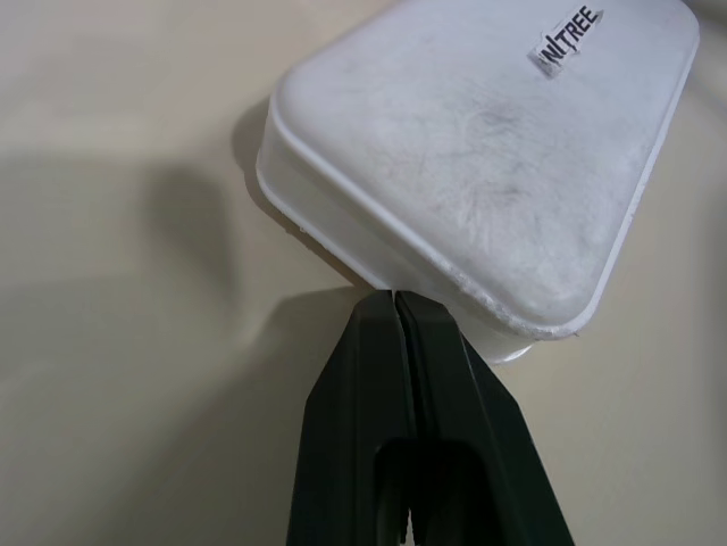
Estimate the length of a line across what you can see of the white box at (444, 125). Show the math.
True size ≈ 8.5 cm
Edges: (297, 66), (637, 202)
Size in the image = √((637 - 297)² + (202 - 66)²) = 366 px
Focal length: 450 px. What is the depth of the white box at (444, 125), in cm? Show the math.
Depth = focal length · true size / size in the image = 450 · 8.5 / 366 = 10.5 cm
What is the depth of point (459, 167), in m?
0.09
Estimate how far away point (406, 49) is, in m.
0.10
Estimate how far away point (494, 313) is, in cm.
8.6
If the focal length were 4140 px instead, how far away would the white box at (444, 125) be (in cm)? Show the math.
Depth = focal length · true size / size in the image = 4140 · 8.5 / 366 = 96.1 cm
